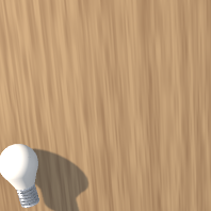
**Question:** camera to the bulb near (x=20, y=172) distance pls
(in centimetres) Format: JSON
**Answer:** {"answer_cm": 18.4}

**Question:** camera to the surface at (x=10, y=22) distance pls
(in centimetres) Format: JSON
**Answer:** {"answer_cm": 19.2}

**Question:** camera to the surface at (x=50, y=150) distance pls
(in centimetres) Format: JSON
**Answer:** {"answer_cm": 20.8}

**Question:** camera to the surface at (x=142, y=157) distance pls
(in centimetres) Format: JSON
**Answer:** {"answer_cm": 21.8}

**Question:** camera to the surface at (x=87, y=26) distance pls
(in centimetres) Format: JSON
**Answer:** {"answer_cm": 19.9}

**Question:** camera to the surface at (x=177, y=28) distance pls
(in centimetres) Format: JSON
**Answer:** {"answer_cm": 20.7}

